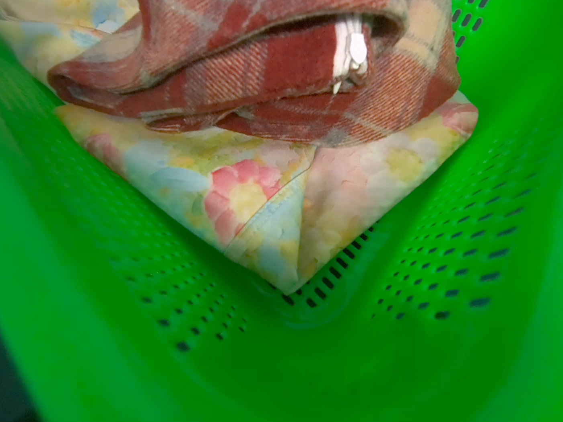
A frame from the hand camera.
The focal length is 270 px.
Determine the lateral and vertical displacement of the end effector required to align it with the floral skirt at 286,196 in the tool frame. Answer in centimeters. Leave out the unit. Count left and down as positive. [0.3, -2.3]
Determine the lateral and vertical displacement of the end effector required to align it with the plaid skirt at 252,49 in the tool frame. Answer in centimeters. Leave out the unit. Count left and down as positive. [1.5, -8.3]
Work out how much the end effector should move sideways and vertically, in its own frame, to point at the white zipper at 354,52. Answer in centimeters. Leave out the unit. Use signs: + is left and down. [-2.0, -8.3]
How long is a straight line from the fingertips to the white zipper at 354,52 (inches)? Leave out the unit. 3.6
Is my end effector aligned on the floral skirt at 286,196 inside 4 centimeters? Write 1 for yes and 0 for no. 1
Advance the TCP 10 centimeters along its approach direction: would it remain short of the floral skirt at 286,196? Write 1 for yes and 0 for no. 0
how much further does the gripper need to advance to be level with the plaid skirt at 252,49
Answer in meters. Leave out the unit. 0.044
